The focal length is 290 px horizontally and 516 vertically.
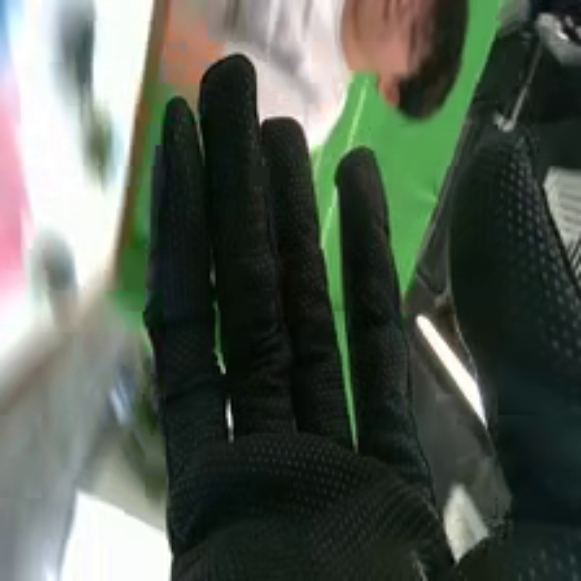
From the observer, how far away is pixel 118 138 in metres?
0.392
